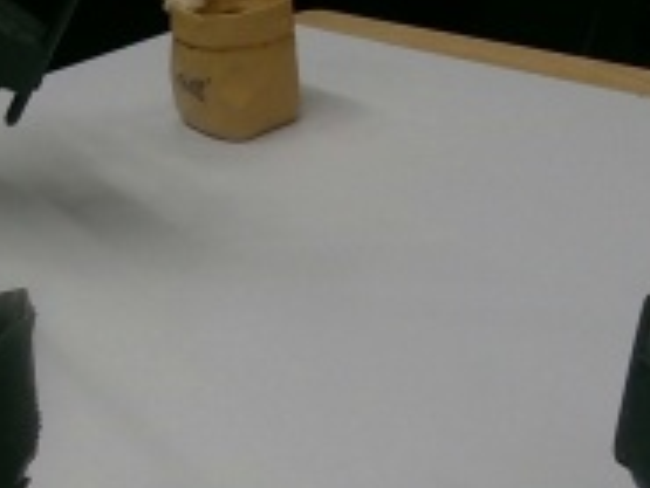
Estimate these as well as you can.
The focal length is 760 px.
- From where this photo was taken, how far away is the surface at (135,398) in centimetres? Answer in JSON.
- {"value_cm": 27.3}
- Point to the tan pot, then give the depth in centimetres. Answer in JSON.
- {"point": [233, 54], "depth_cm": 44.1}
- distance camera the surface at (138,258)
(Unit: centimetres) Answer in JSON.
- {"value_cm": 36.1}
